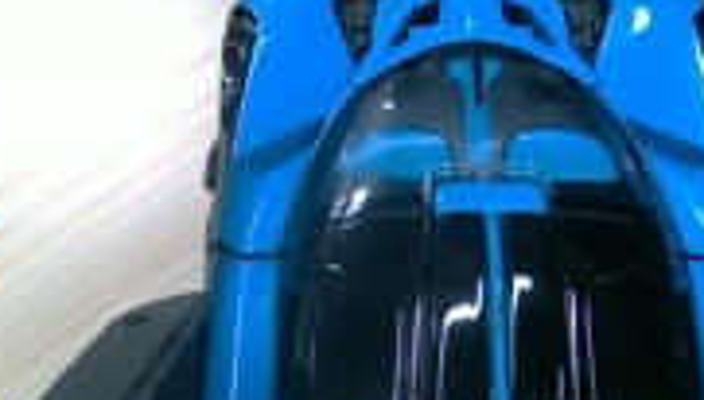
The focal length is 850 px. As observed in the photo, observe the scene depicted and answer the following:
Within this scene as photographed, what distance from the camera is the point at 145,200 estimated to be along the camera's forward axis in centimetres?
23.4

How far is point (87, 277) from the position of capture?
219 millimetres

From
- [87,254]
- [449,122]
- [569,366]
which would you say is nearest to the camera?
[569,366]

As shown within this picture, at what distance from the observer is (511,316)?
0.076 meters

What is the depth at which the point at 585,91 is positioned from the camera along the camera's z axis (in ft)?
0.324

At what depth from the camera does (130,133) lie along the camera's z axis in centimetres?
24.9

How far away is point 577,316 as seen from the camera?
78mm

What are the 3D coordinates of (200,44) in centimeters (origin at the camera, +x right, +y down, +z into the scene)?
(-4.7, -4.8, 27.3)

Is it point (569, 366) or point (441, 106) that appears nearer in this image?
point (569, 366)

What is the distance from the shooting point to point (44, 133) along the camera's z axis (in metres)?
0.251

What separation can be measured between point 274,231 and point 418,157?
0.057 ft

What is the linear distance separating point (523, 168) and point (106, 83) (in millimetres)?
199

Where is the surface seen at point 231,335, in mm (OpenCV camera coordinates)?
(-12, 14, 86)

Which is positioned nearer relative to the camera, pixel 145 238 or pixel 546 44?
pixel 546 44

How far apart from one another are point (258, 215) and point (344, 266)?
0.046 feet

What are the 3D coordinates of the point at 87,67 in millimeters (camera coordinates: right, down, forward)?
(-80, -39, 267)

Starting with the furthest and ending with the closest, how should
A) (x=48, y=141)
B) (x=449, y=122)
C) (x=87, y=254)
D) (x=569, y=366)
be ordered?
(x=48, y=141) → (x=87, y=254) → (x=449, y=122) → (x=569, y=366)

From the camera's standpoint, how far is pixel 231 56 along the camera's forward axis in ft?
0.349

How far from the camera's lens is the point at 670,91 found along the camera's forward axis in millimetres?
99

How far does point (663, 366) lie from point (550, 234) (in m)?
0.017

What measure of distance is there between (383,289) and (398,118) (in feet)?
0.078
